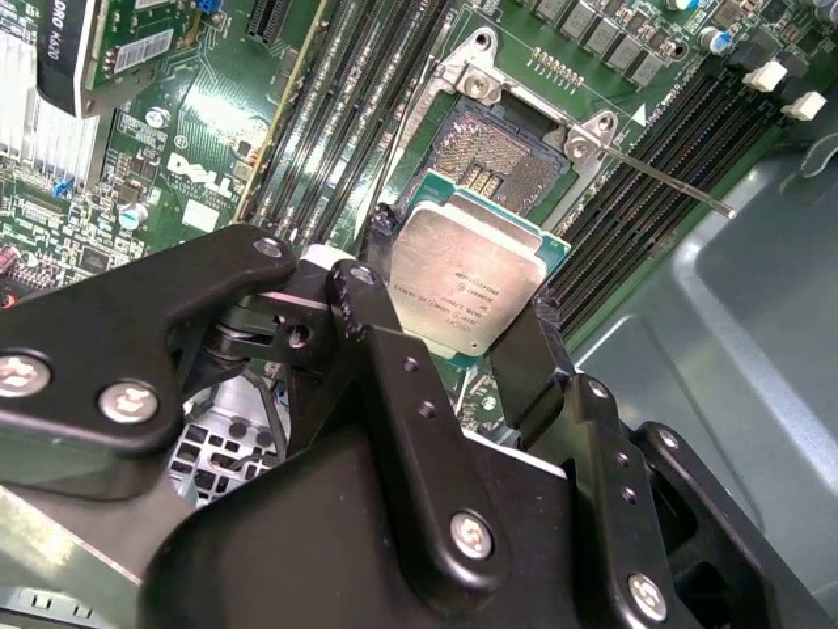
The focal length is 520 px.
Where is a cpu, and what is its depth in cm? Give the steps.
Pixel: (465, 278)
Edge pixels: (393, 237), (523, 309)
Size in pixels = √((523 − 393)² + (309 − 237)²) = 149 px
Real size ≈ 4.3 cm
Depth = focal length × real size ÷ size in pixels = 520 × 4.3 ÷ 149 = 15.0 cm
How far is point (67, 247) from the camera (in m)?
0.23
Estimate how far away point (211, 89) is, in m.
0.19
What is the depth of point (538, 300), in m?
0.15
